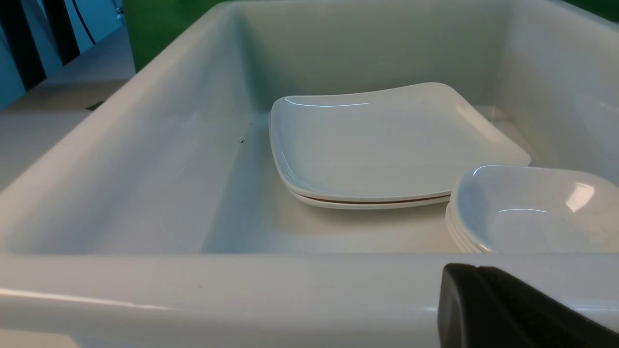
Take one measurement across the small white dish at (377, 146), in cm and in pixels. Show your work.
Actual size ≈ 23.9 cm
Edge pixels: (273, 155), (501, 133)
Size in pixels = √((501 − 273)² + (155 − 133)²) = 229 px
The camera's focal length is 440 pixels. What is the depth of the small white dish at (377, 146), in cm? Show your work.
Depth = focal length × actual size ÷ size in pixels = 440 × 23.9 ÷ 229 = 45.9 cm
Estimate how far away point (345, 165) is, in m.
0.449
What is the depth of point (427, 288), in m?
0.137
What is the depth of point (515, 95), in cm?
53.0
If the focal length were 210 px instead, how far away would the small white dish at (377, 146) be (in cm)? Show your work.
Depth = focal length × actual size ÷ size in pixels = 210 × 23.9 ÷ 229 = 21.9 cm
